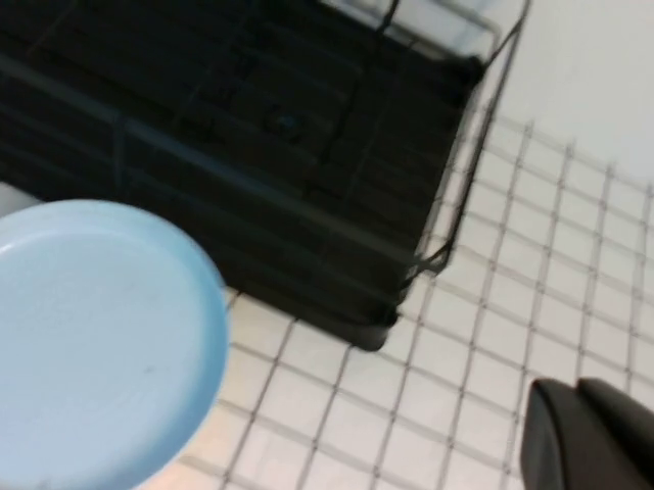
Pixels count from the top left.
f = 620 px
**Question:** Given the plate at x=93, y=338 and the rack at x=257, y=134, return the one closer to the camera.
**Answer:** the plate

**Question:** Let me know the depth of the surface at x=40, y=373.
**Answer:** around 394 millimetres

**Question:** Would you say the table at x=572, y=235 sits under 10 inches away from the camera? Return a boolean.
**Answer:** false

